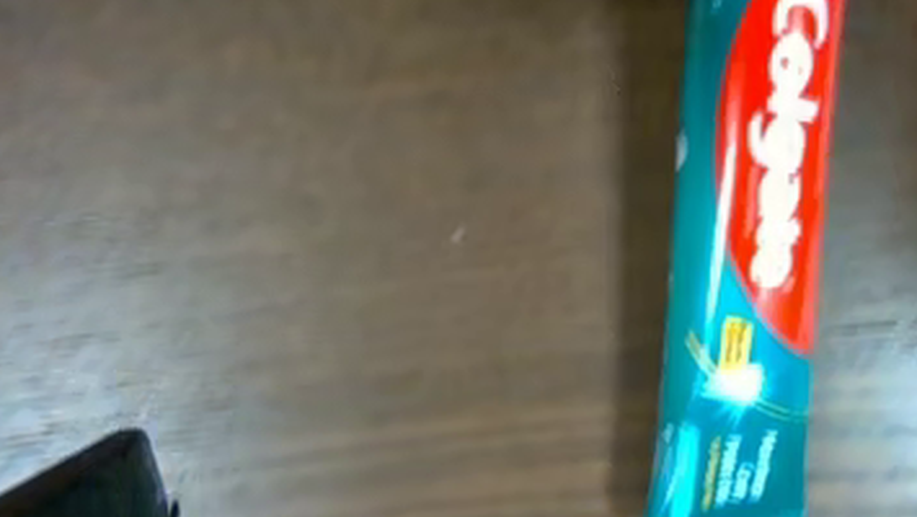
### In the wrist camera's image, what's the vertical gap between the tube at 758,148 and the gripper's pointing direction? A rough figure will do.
Up 1 in

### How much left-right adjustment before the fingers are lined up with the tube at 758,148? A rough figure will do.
Right 1 in

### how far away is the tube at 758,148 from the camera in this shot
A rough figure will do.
5 in

